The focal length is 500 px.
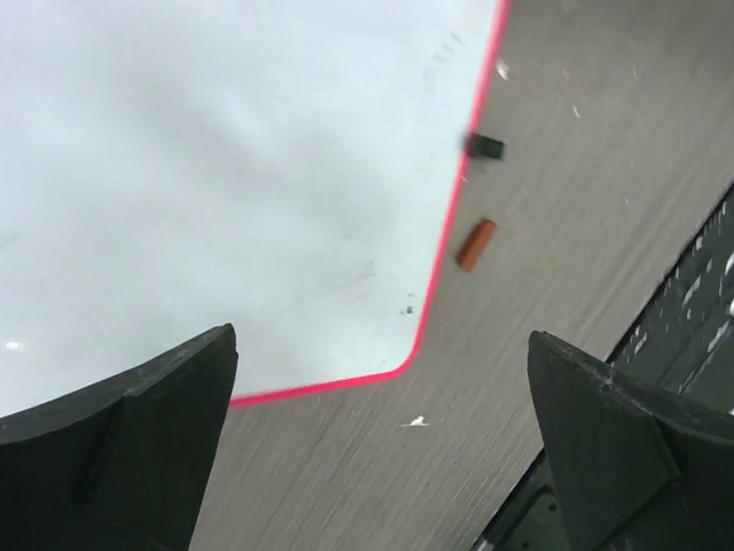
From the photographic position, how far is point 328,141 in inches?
10.64

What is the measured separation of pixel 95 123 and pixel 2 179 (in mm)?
38

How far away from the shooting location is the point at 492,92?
14.33 inches

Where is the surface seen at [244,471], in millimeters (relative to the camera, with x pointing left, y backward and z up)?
(103, -424, -166)

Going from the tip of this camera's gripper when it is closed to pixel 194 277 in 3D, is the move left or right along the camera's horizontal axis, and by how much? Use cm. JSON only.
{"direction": "left", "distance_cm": 8.8}

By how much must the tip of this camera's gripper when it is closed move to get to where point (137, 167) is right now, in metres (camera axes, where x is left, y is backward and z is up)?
(0.101, -0.063, 0.064)

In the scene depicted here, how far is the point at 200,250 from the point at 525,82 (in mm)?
265

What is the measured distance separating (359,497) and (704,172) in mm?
378

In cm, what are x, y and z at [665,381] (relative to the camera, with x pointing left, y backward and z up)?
(-24.0, -38.4, -8.5)

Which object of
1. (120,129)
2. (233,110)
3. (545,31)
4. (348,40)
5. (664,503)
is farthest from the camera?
(545,31)

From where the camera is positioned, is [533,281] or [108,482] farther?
[533,281]

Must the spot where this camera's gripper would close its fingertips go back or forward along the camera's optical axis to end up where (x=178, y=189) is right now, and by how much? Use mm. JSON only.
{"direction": "forward", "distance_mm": 77}

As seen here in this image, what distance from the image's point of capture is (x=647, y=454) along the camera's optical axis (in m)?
0.078

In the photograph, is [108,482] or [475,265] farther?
[475,265]

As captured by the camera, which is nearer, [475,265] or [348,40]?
[348,40]

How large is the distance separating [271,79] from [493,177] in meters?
0.196

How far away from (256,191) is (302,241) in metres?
0.041

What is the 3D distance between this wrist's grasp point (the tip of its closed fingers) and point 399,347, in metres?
0.218

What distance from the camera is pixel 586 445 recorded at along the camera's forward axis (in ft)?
0.336

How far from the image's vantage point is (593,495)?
3.91 inches

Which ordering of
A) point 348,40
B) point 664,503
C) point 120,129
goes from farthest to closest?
1. point 348,40
2. point 120,129
3. point 664,503

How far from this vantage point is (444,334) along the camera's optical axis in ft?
1.292

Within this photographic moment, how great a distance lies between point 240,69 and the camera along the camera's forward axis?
0.749 ft

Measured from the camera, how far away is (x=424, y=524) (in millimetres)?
420

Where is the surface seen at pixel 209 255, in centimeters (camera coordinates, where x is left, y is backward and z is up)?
(7.7, -24.6, 1.0)

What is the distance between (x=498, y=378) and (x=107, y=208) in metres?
0.305

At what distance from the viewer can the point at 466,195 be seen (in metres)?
0.376
